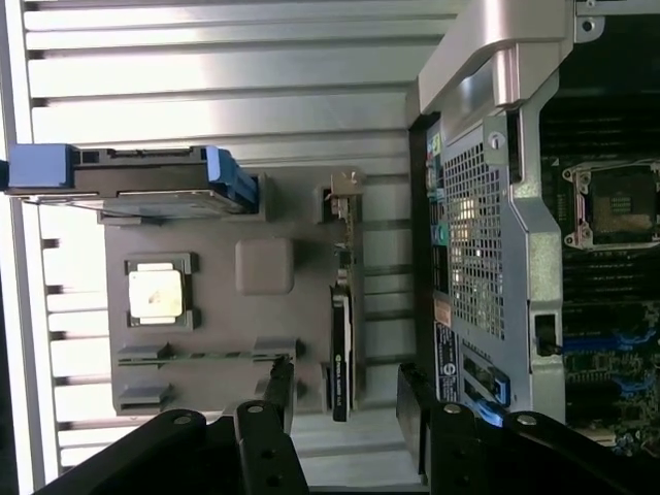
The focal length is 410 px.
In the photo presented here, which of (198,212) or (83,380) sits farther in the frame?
(83,380)

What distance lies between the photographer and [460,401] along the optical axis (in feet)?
1.12

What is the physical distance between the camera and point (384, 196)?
35.6 cm

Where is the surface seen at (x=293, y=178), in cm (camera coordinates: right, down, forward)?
(-3.1, -6.3, 34.8)

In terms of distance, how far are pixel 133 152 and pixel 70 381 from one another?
0.26 metres

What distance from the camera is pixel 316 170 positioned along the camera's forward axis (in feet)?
1.14

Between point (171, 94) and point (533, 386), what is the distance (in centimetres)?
34.5

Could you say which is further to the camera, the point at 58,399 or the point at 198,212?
the point at 58,399

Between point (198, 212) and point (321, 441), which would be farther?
point (321, 441)

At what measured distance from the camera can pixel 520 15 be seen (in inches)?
7.30

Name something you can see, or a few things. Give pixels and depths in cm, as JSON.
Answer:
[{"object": "case wall", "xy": [485, 237], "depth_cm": 23.7}, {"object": "gpu", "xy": [340, 341], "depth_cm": 27.6}, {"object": "holder", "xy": [264, 268], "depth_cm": 20.8}]

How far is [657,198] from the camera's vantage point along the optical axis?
34.2cm

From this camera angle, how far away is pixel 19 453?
1.164 feet

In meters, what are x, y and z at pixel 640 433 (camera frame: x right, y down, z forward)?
(0.273, 0.159, 0.352)

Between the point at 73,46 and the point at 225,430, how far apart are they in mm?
385

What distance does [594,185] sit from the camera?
341 mm

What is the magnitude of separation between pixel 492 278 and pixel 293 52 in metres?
0.26

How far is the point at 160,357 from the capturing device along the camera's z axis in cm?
32.7
